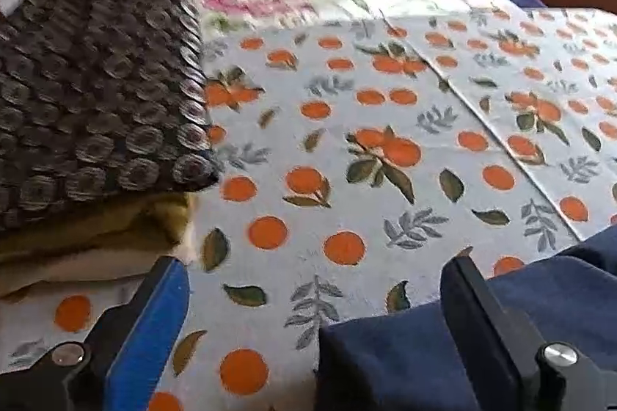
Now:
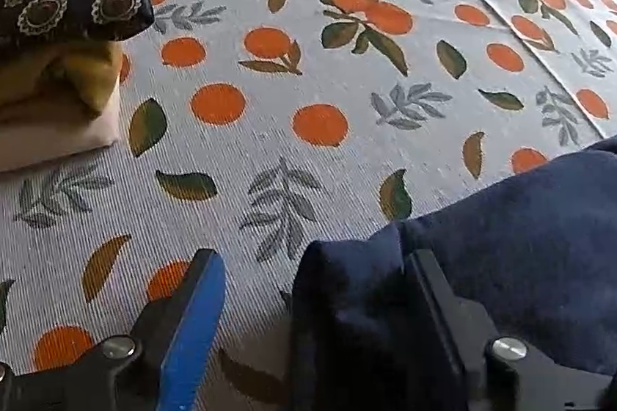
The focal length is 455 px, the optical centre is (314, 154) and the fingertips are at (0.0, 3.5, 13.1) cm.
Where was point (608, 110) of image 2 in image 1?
[588, 213]
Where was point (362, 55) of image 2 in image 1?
[378, 188]
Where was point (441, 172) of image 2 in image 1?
[434, 282]
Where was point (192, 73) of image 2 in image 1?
[247, 207]
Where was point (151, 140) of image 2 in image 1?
[218, 261]
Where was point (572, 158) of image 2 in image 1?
[541, 264]
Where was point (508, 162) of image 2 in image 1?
[490, 268]
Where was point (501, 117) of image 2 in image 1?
[489, 232]
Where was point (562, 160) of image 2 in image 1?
[534, 265]
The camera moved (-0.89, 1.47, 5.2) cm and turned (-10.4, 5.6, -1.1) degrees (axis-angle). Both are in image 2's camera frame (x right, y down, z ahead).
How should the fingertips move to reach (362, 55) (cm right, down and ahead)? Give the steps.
Same point in image 1: (378, 188)
Lens distortion: small
Corrected for the turn = (378, 188) rotated by (10.4, -5.6, 1.1) degrees = (333, 106)
Disparity in y = 106 − 55 = 51 px
Pixels from centre = 106 − 154 = -48 px
Depth = (focal length × move down − pixels from centre × move ahead) / disparity = (455 × 1.47 − (-48) × 5.2) / 51 = (668.85 − (-249.6)) / 51 = 918.45 / 51 = 18.0 cm
Right of the camera = (x − centre x) × depth / focal length = (362 − 314) × 18.0 / 455 = 1.9 cm
Down from the camera = (y − centre y) × depth / focal length = (55 − 154) × 18.0 / 455 = -3.9 cm
Offset = (right, down, depth) − fingertips = (1.9, -3.9, 18.0) − (0.0, 3.5, 13.1) = (1.9, -7.4, 4.9) cm
If I closed now, would that point be between the fingertips? no
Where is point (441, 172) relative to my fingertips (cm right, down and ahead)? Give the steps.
Same point in image 1: (434, 282)
Lens distortion: too large to triangulate
Depth by eye ≈ 14.4 cm
Right of the camera = (x − centre x) × depth / focal length = (441 − 314) × 14.4 / 455 = 4.0 cm
Down from the camera = (y − centre y) × depth / focal length = (172 − 154) × 14.4 / 455 = 0.6 cm
Offset = (right, down, depth) − fingertips = (4.0, 0.6, 14.4) − (0.0, 3.5, 13.1) = (4.0, -2.9, 1.3) cm
If I closed now, would that point be between the fingertips? no
